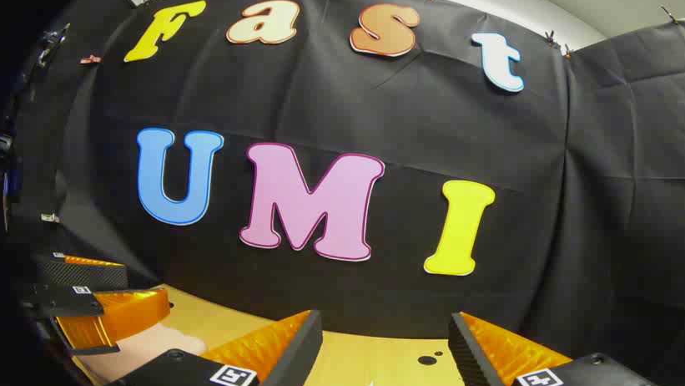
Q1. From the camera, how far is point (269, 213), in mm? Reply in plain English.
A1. The z-distance from the camera to point (269, 213) is 663 mm.

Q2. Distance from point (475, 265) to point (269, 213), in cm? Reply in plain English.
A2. Measured point to point, point (269, 213) and point (475, 265) are 58.7 cm apart.

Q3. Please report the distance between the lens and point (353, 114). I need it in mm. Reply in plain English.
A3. The range from the camera to point (353, 114) is 649 mm.

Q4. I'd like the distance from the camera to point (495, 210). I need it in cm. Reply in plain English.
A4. From the lens, point (495, 210) is about 65.0 cm away.

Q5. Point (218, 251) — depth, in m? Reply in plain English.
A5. Measured from the camera, point (218, 251) is 0.689 m away.

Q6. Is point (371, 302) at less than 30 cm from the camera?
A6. No

